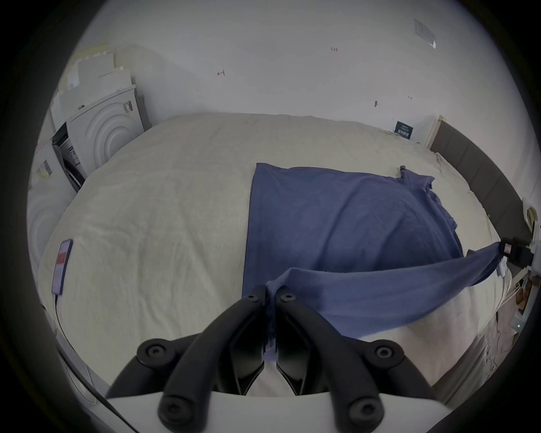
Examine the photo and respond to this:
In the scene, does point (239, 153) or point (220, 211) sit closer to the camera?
point (220, 211)

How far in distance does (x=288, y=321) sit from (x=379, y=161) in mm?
615

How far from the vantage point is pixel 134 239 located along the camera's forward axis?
0.235 metres

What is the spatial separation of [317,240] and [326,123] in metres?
0.755

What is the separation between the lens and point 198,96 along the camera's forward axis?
76.6 centimetres

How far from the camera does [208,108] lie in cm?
83.2

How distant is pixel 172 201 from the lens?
0.983 feet

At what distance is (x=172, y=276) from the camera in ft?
0.667

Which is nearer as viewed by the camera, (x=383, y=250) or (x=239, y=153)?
(x=383, y=250)

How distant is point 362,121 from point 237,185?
1027 millimetres

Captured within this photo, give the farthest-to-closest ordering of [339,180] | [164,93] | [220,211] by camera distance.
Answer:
1. [164,93]
2. [339,180]
3. [220,211]

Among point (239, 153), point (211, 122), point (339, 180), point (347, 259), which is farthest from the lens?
point (211, 122)

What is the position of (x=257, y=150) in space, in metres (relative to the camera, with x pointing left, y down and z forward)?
(0.040, -0.197, 0.445)

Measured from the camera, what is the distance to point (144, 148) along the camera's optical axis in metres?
0.476

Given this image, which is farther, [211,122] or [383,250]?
[211,122]

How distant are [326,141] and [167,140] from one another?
0.630 metres

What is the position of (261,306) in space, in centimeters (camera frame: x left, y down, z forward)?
(0.6, 5.1, 8.2)

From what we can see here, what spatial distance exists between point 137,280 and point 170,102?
1167 mm

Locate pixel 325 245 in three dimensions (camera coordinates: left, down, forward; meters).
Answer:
(-0.089, 0.046, 0.249)

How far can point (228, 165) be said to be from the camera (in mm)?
384

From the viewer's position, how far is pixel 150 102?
737mm

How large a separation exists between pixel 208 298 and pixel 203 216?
0.492 ft

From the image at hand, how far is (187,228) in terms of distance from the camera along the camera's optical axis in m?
0.260
